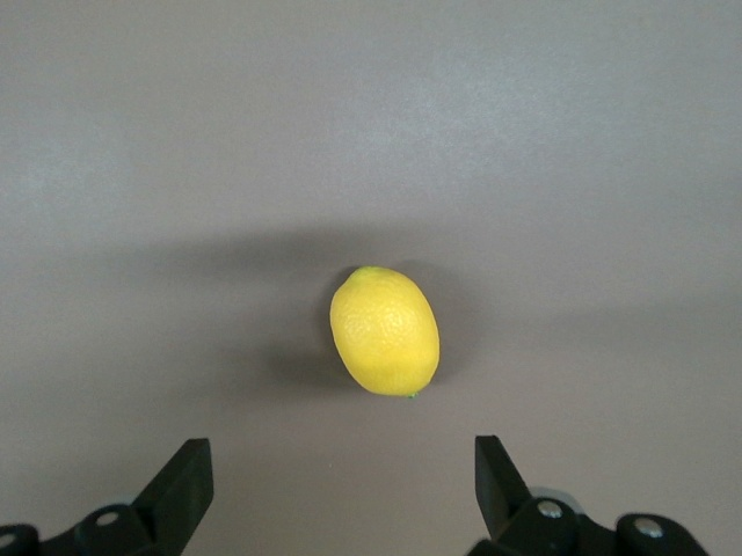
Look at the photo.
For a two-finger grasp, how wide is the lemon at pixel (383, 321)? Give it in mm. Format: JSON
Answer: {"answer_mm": 64}
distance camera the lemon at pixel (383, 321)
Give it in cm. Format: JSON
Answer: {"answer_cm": 26.4}
